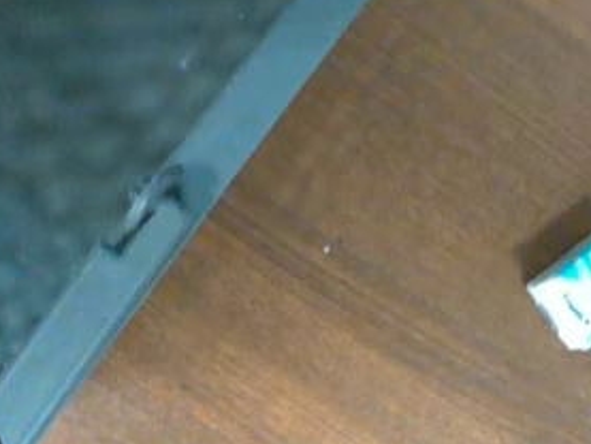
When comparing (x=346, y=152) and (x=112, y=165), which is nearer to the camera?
(x=112, y=165)

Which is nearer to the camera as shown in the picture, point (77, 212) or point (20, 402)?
point (20, 402)

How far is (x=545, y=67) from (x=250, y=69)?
37.5cm

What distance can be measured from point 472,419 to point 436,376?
0.122ft

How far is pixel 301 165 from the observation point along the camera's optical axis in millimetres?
471

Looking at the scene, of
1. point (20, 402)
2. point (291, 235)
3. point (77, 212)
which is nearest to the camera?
point (20, 402)

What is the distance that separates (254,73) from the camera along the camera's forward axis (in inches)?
7.50

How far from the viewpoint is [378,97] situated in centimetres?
48.4

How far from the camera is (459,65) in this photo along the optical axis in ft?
1.62

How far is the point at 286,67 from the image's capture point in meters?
0.19

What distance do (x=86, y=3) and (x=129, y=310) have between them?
0.33 metres

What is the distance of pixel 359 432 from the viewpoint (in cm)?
44.6

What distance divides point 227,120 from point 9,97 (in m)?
0.29

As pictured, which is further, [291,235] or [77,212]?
[291,235]

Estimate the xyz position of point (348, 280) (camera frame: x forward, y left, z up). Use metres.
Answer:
(0.461, -0.036, -0.039)

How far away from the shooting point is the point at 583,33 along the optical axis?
50.8 cm

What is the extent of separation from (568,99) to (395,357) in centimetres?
23.0

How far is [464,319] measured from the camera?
0.46m

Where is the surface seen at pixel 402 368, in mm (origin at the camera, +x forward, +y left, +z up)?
(455, -71, -96)

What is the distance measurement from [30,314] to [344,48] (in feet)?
0.88

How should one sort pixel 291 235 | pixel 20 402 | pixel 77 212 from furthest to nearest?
1. pixel 291 235
2. pixel 77 212
3. pixel 20 402

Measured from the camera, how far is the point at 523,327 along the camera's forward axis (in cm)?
46.6

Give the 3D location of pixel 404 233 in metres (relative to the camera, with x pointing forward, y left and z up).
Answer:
(0.470, -0.075, -0.008)
